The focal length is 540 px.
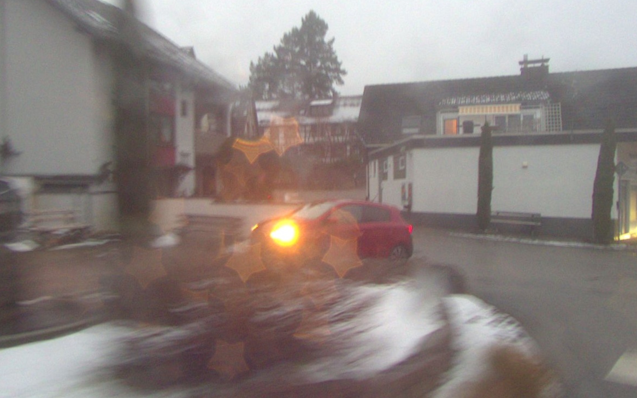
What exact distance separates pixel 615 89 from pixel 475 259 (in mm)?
26586

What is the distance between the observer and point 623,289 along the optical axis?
10.3 m

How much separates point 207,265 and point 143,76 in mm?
3499

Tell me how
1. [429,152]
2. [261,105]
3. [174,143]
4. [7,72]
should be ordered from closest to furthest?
[7,72]
[174,143]
[429,152]
[261,105]

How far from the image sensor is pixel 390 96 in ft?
129

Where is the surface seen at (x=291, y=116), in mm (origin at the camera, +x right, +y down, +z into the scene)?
(-3684, -10472, 70902)

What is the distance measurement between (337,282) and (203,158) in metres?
22.6

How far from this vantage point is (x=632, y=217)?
26.0 metres

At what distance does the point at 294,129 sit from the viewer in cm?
7009

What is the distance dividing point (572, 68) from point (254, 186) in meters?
26.4

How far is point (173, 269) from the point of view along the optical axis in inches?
162

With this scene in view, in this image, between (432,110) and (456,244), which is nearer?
(456,244)

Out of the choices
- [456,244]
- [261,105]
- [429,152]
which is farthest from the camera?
[261,105]

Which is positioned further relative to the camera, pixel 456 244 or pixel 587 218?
pixel 587 218

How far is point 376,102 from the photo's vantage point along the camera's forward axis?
39302mm

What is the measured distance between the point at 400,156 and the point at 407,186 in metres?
3.63

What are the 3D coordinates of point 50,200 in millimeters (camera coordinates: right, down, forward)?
(-8151, 27, 15834)

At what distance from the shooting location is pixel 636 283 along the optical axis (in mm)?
11151

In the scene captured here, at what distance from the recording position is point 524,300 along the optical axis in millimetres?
8675

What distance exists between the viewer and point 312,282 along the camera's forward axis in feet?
27.8

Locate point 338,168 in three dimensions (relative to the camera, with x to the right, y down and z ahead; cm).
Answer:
(196, -300, 5615)

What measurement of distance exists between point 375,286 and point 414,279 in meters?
1.13

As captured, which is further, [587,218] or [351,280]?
[587,218]
